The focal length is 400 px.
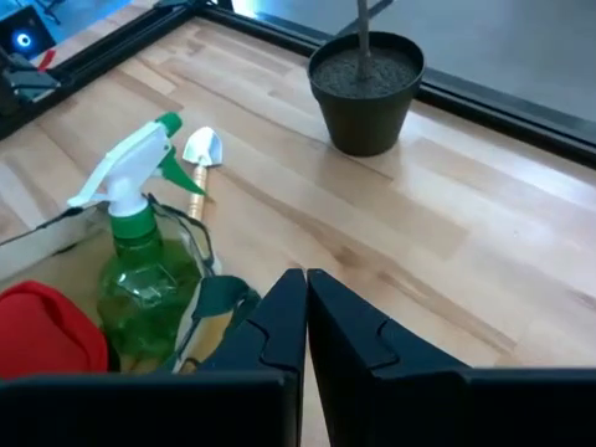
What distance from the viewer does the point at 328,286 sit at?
0.094 m

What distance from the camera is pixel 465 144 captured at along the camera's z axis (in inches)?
18.66

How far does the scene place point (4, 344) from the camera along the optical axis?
0.208 meters

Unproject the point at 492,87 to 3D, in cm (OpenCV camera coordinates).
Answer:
(83.5, -58.7, 178.2)

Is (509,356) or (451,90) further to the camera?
(451,90)

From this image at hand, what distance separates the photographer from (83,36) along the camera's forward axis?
0.720 m

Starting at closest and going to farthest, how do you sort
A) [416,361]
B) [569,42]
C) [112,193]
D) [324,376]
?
[416,361], [324,376], [112,193], [569,42]

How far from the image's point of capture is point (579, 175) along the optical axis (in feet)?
1.424

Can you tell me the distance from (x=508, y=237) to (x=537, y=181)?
81 millimetres

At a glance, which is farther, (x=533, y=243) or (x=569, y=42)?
(x=569, y=42)

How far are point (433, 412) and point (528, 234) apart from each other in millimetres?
411

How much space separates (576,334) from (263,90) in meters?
0.461

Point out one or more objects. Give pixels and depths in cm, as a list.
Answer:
- red glove (34, 328): 21.2 cm
- green spray bottle (142, 279): 29.9 cm

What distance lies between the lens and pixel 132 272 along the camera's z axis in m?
0.296

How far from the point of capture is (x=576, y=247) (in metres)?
0.387

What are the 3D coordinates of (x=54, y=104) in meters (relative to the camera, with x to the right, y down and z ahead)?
(-0.393, -0.191, 0.624)

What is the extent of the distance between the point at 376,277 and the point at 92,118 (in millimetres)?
483

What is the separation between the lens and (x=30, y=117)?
0.607 metres
